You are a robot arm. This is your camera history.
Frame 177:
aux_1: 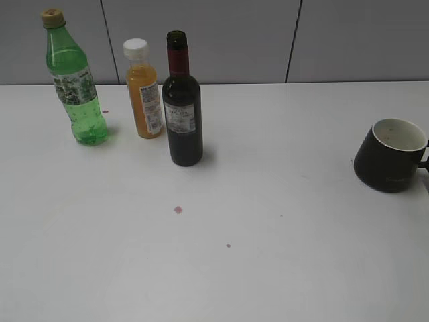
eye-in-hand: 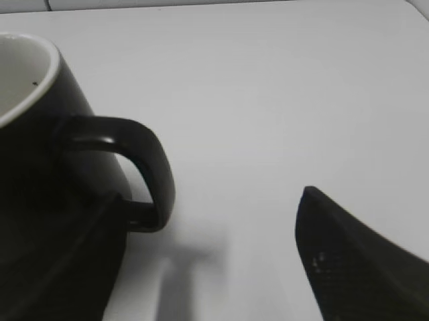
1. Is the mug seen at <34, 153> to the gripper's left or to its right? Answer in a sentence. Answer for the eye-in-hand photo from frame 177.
Relative to my fingers, the mug seen at <34, 153> is on my left.
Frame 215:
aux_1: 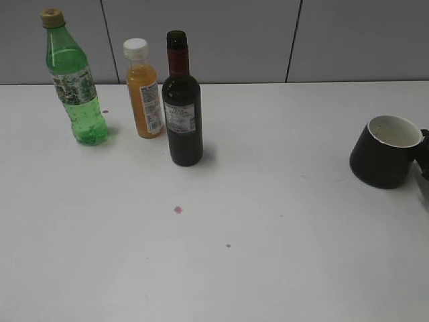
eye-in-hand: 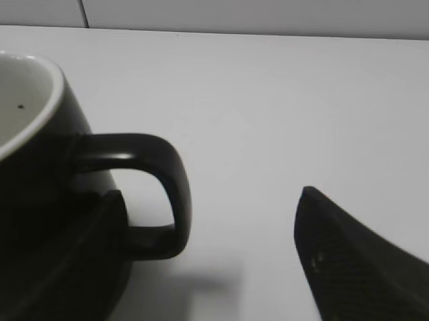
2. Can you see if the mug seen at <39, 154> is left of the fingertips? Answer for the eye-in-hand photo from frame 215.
yes
